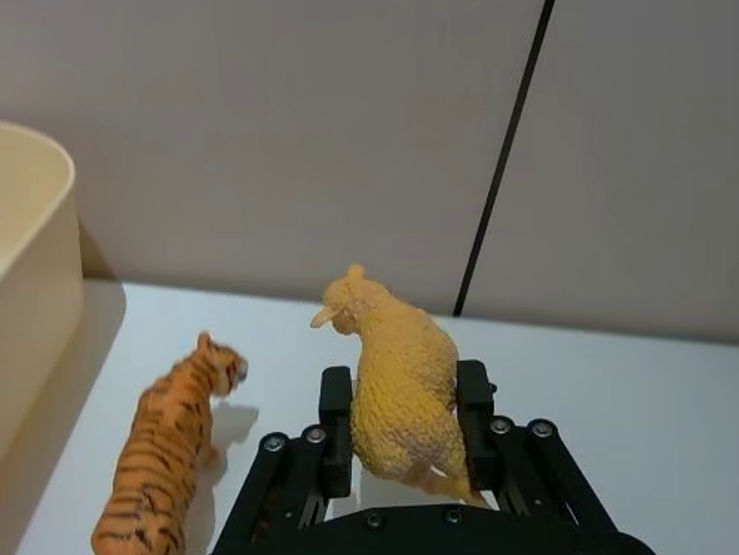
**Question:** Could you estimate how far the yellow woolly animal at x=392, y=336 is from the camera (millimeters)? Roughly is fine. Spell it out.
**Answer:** one hundred seventy-two millimetres

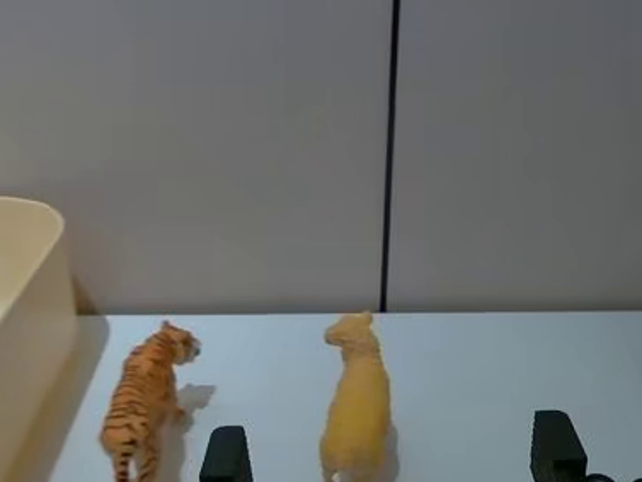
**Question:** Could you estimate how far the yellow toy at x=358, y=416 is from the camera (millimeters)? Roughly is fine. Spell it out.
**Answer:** two hundred eighty-one millimetres

